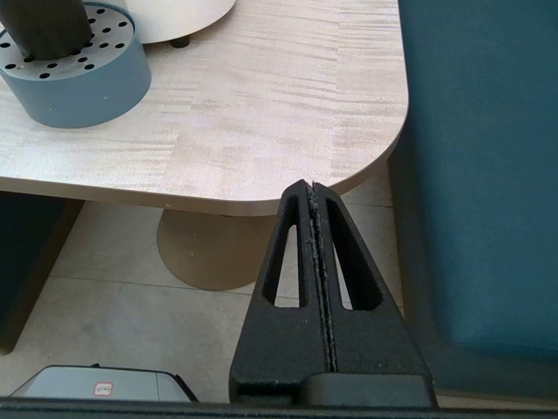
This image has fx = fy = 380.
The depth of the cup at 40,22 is 0.281 m.
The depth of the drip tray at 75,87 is 0.296 m.
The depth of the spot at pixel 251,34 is 0.403 m.
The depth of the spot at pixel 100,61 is 0.301 m.
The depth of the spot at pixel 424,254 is 0.634 m.
